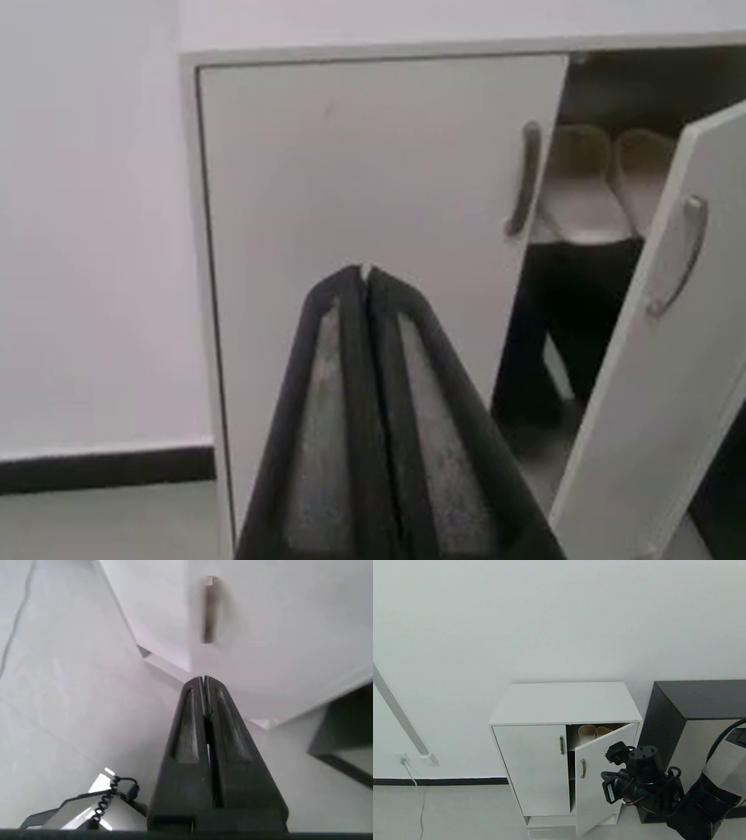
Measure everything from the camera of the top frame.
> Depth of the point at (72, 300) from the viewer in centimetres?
~95.5 cm
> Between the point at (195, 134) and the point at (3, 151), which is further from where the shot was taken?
the point at (3, 151)
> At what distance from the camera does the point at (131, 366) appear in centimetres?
~103.9 cm
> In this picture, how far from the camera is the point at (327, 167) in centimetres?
~58.2 cm
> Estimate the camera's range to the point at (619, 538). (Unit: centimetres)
~88.9 cm
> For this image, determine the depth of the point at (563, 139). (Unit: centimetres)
~83.2 cm
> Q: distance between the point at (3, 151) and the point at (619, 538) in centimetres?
~75.6 cm
